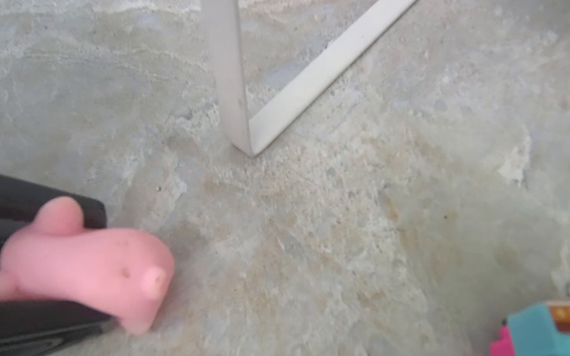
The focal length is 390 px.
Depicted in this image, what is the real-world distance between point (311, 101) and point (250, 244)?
0.195 ft

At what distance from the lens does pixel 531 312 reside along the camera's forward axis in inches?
3.38

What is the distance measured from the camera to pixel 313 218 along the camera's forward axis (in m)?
0.13

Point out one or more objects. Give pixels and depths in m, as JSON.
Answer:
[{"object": "pig", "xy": [91, 271], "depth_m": 0.088}]

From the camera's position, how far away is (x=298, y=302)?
11.4cm

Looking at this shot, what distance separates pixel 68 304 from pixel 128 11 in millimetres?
135

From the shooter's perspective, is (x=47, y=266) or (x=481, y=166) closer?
(x=47, y=266)

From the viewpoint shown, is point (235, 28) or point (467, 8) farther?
point (467, 8)

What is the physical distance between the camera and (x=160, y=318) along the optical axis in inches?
4.31

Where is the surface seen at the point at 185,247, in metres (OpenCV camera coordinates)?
(-0.032, 0.021, 0.122)

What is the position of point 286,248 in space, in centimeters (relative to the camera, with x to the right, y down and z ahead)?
(0.0, 2.1, 12.3)

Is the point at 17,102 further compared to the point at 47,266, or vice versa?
the point at 17,102

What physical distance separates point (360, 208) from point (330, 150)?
2.4cm

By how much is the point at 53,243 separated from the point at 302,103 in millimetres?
96

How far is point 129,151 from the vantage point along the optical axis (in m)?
0.14

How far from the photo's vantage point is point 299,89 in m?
0.16

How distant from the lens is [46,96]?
15.4 cm

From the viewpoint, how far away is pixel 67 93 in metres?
0.15
